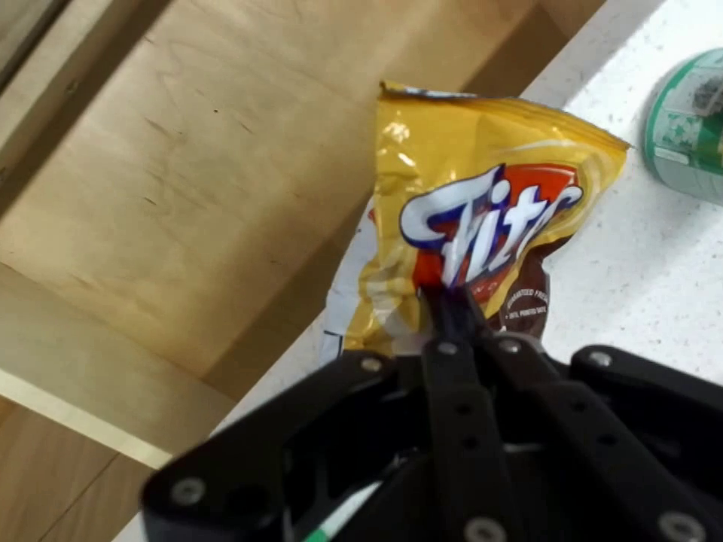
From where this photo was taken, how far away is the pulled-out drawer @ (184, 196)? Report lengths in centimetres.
The camera is 34.8 cm from the pulled-out drawer @ (184, 196).
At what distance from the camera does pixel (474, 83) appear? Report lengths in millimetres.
Approximately 354 mm.
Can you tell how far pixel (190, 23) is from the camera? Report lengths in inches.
Pixel (190, 23) sits about 12.0 in away.
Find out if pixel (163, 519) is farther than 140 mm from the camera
no
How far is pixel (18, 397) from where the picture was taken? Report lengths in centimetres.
Close to 28.3 cm.
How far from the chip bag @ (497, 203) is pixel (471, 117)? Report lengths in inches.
approx 1.0 in
